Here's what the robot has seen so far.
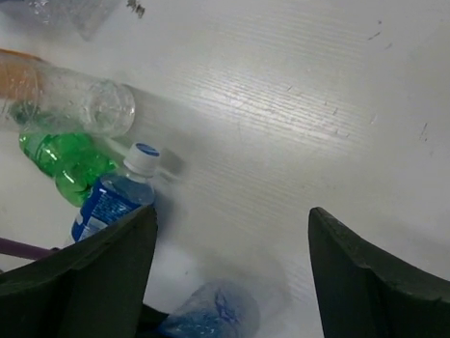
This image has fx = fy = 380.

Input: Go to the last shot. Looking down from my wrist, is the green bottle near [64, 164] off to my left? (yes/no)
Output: yes
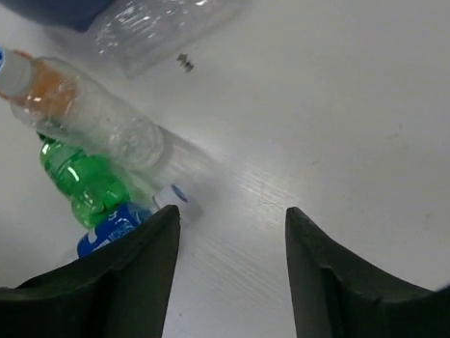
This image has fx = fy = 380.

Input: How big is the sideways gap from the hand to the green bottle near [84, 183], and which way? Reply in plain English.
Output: It's 167 mm left.
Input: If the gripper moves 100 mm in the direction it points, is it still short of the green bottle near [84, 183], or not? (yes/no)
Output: yes
